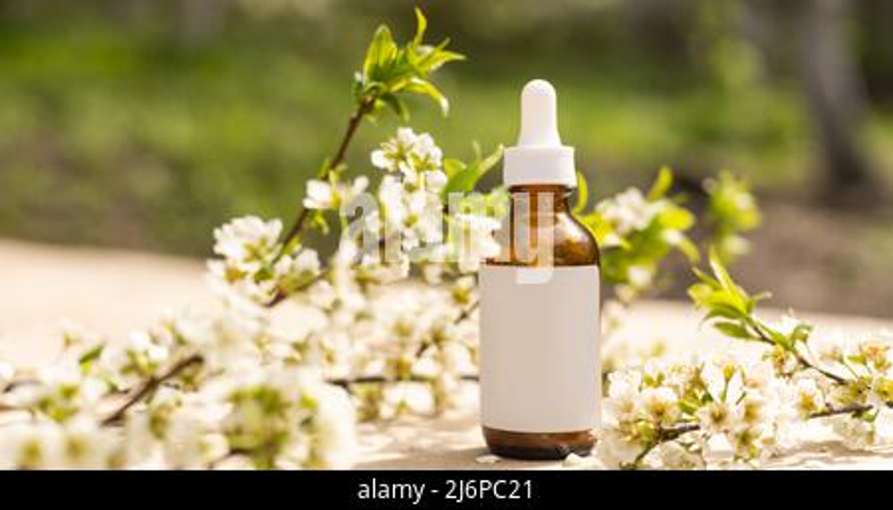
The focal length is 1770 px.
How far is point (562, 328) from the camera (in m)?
0.50
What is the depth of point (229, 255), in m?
0.49
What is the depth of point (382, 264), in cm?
48.1
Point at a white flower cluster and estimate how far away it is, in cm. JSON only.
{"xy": [693, 415], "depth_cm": 47.6}
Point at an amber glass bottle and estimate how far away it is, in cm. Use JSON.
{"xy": [540, 302], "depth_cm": 49.5}
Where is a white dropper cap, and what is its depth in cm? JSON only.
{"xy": [538, 143], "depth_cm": 50.1}
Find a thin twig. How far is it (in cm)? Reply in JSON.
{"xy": [332, 165], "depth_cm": 51.0}
